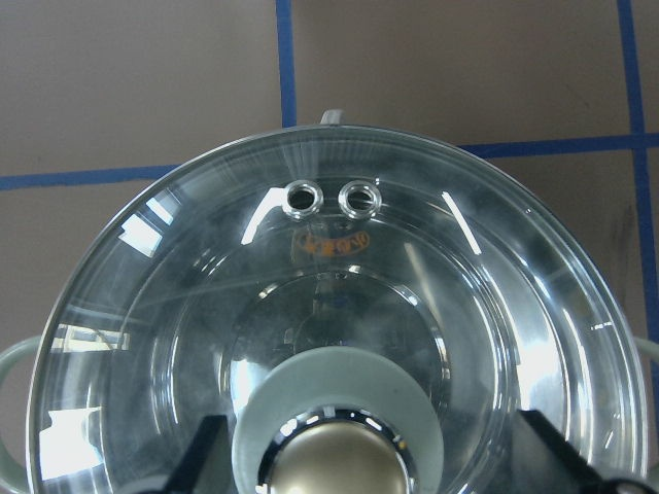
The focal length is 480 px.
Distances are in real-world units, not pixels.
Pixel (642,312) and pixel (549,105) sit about 15.3 centimetres from each other.
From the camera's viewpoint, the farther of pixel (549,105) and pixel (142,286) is pixel (549,105).
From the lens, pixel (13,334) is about 32.2 centimetres away.
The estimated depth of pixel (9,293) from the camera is 32.3 centimetres.
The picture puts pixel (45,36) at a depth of 33.1 centimetres.
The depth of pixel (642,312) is 31.8 centimetres.
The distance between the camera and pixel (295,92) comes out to 32.8 centimetres.
